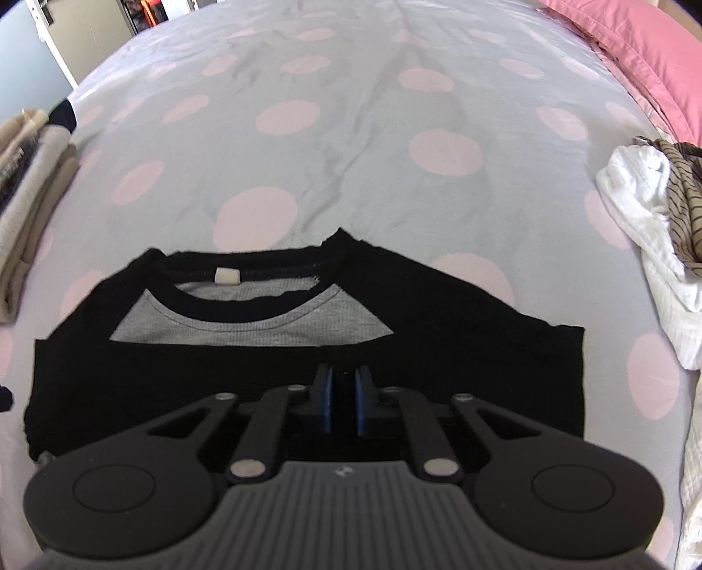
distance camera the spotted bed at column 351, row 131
30.4 centimetres.
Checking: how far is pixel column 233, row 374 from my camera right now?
19.4 centimetres.
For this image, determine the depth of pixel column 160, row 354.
20.4 centimetres.
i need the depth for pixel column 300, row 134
30.9 centimetres.
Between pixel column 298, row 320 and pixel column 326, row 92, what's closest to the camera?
Pixel column 298, row 320.
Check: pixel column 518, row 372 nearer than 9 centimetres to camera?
No.
